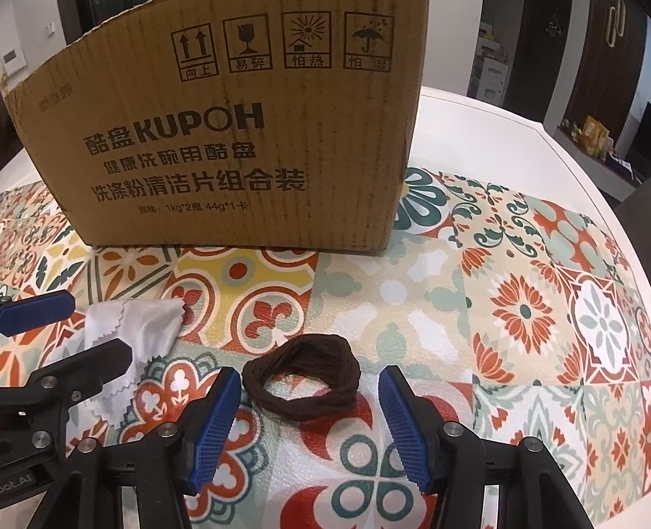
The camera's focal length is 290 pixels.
> Checking: how far is the tall open-topped cardboard box at (x=229, y=149) from my camera right now?
12.1 cm
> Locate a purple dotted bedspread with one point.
Not in frame
> cloth visible?
Yep
